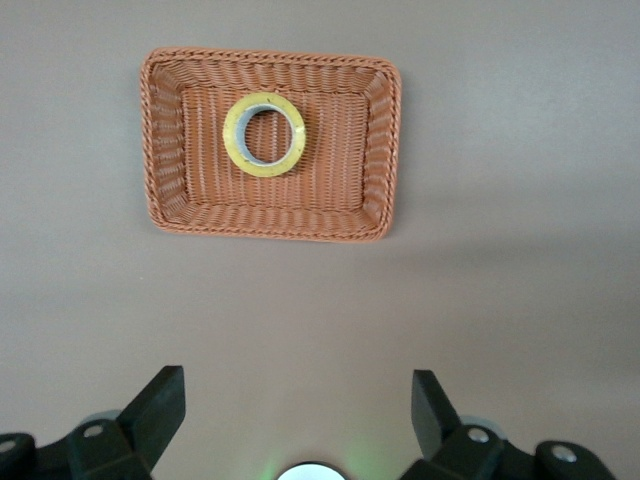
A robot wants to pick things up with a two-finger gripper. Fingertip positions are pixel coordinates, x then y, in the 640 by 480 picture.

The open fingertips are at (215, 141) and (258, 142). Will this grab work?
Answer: Yes

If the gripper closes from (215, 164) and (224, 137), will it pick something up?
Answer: No

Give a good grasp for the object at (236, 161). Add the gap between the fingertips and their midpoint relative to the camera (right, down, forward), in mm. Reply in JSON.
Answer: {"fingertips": [[250, 179], [261, 153]], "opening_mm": 41, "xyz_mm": [-97, -112, 562]}

